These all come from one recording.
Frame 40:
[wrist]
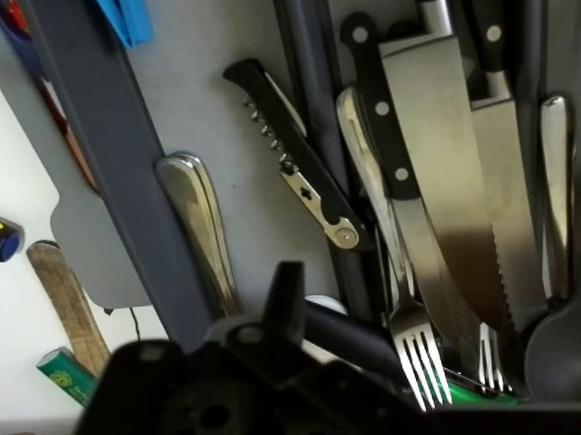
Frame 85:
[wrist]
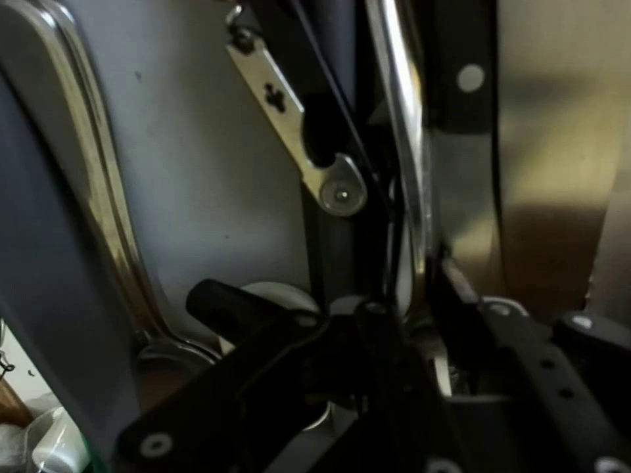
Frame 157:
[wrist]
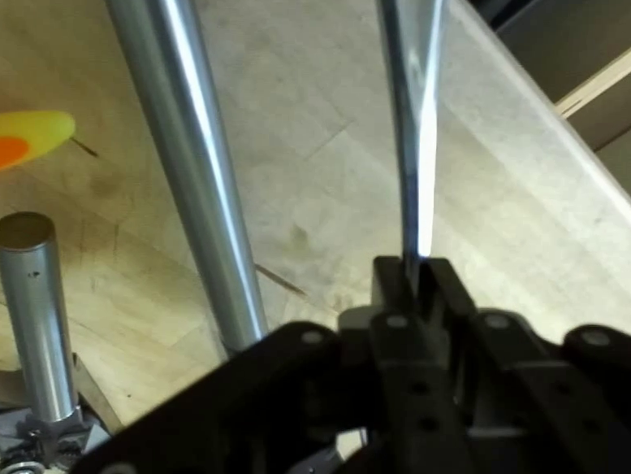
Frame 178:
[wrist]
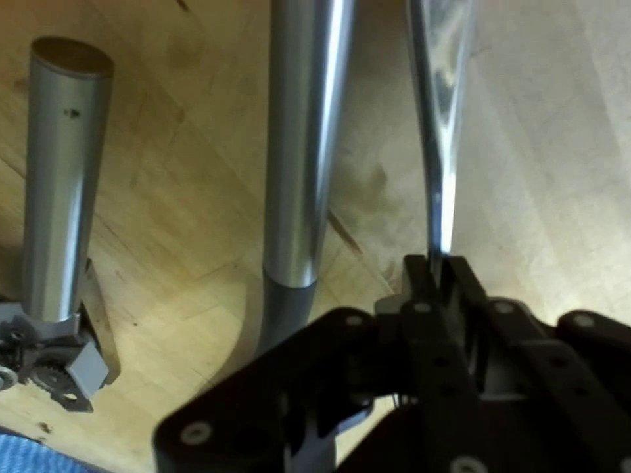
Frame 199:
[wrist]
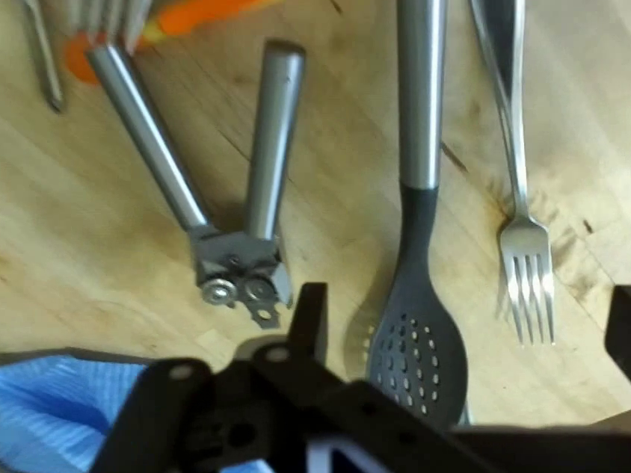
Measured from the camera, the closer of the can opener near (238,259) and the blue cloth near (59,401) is the can opener.
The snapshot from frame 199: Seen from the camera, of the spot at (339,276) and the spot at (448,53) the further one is the spot at (339,276).
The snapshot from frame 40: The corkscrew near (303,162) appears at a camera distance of 0.306 metres.
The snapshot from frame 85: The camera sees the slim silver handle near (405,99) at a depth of 0.138 metres.
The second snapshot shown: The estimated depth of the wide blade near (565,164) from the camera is 0.147 metres.
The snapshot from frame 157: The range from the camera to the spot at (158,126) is 0.171 metres.
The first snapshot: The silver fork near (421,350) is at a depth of 0.348 metres.
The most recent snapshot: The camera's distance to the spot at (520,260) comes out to 0.310 metres.
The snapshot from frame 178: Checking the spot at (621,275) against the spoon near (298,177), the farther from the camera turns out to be the spot at (621,275).
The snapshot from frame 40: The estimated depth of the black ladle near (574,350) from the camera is 0.335 metres.
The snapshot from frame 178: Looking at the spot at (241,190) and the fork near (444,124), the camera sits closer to the fork near (444,124).
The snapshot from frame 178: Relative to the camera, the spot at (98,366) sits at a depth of 0.210 metres.
